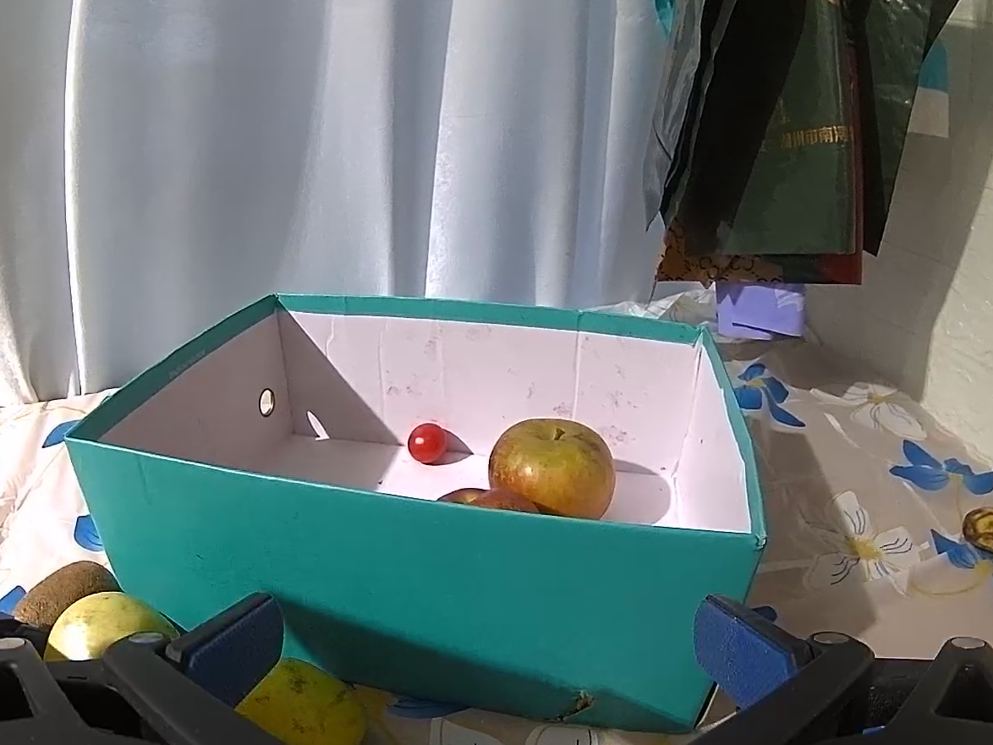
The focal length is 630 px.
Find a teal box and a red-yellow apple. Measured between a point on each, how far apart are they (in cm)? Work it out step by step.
Teal box: pixel (480, 628), depth ≈ 22.8 cm
Red-yellow apple: pixel (555, 461), depth ≈ 33.1 cm
Gap across the image ≈ 7.1 cm
Depth gap = 33.1 - 22.8 = 10.3 cm
Total distance = √(gap across the image² + depth gap²) = √(7.1² + 10.3²) = 12.5 cm
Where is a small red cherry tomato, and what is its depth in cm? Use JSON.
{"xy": [428, 441], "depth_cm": 41.8}
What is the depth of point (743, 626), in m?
0.105
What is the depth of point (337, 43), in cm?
46.2
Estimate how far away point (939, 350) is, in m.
0.480
